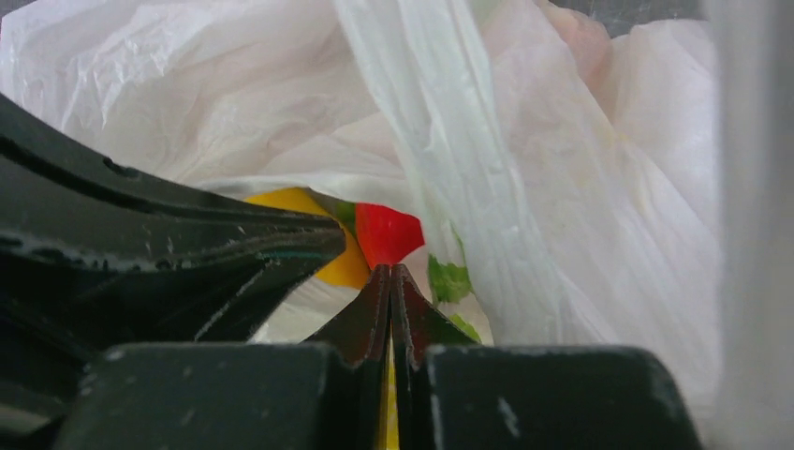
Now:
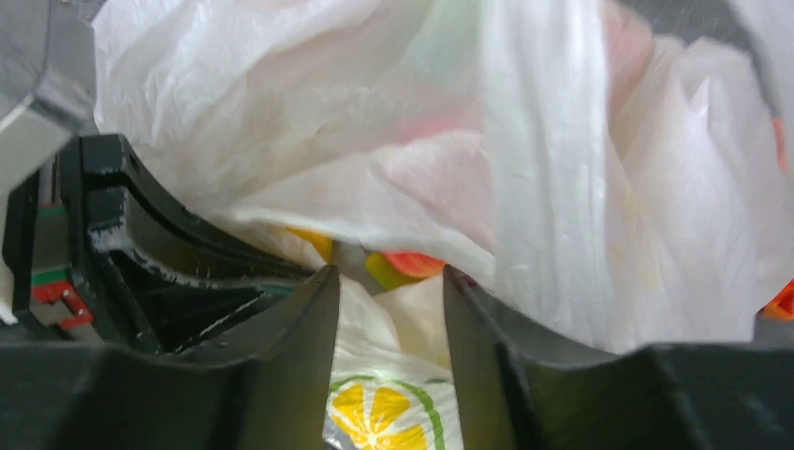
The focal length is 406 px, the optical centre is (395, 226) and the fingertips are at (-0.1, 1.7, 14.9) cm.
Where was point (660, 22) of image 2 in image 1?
[620, 22]
